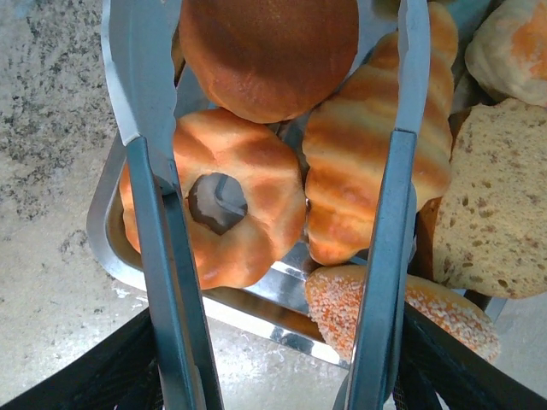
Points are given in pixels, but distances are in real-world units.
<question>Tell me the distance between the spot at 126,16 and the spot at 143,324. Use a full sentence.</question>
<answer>The distance of the spot at 126,16 from the spot at 143,324 is about 8.9 centimetres.</answer>
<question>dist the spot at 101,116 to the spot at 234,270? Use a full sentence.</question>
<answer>A straight line from the spot at 101,116 to the spot at 234,270 would be 12.3 centimetres long.</answer>
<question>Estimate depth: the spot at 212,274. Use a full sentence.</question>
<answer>The range from the camera to the spot at 212,274 is 18.9 centimetres.</answer>
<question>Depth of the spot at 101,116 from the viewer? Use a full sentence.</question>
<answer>The distance between the lens and the spot at 101,116 is 20.2 centimetres.</answer>
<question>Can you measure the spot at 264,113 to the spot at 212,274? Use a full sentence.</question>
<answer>The 3D distance between the spot at 264,113 and the spot at 212,274 comes to 9.3 centimetres.</answer>
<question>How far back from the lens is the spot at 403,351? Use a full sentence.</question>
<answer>The spot at 403,351 is at a depth of 8.0 centimetres.</answer>
